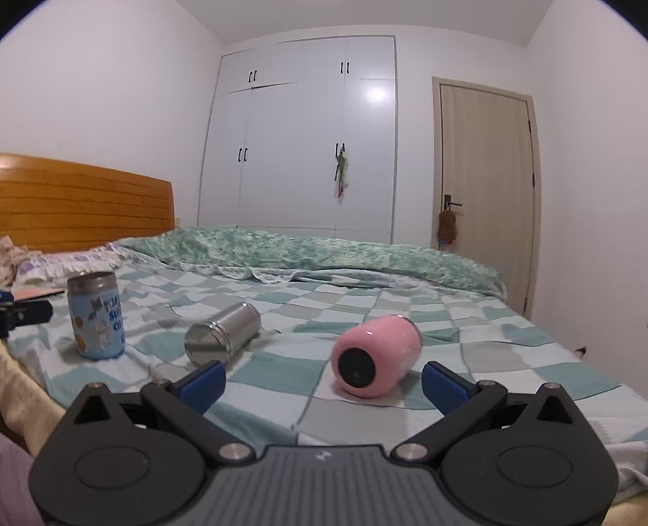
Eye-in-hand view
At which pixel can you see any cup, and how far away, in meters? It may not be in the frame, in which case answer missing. (96, 321), 0.31m
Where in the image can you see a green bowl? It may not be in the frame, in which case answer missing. missing
